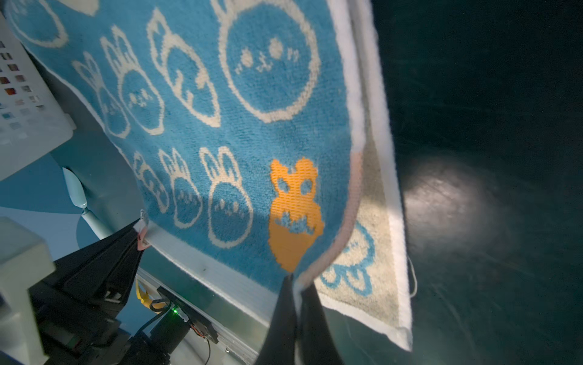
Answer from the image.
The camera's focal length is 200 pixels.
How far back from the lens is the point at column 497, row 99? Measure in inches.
approx. 2.4 in

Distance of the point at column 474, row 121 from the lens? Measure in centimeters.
approx. 6.7 cm

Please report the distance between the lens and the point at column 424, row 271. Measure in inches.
approx. 4.0 in

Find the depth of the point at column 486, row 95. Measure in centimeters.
approx. 6.2 cm

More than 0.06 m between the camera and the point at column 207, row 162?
yes

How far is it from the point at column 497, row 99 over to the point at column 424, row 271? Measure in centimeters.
approx. 7.9 cm

